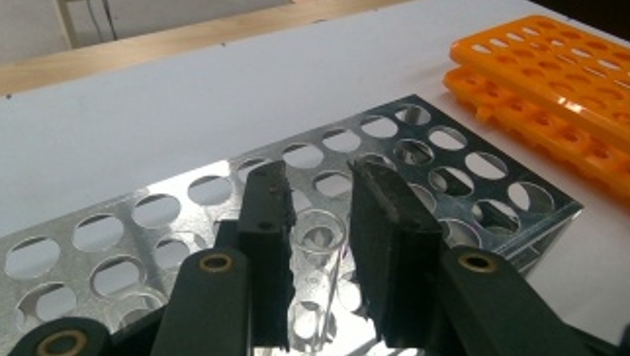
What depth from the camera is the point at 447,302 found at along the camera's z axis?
7.2cm

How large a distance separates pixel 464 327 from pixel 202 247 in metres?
0.105

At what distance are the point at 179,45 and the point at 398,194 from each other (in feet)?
1.361

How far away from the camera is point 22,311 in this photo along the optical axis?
12.3 cm

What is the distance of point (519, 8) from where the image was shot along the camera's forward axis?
0.548 m

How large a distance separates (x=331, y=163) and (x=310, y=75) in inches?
8.64

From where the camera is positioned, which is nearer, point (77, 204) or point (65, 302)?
point (65, 302)

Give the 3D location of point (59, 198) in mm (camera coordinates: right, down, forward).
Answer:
(-161, 13, 253)

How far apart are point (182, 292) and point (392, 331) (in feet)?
0.143

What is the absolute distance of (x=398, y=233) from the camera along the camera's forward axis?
80 millimetres

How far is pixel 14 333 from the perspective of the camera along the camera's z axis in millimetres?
118

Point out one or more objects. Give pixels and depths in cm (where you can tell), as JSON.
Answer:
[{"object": "metal rack", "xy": [104, 222], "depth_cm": 15.4}, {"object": "clear glass test tube", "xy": [315, 241]}]

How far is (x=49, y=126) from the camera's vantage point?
0.305 meters

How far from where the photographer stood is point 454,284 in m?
0.070

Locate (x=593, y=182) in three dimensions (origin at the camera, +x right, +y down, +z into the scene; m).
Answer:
(0.192, 0.004, 0.311)

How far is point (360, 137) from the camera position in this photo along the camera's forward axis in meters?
0.207

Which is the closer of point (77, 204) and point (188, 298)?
point (188, 298)

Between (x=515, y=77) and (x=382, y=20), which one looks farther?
(x=382, y=20)
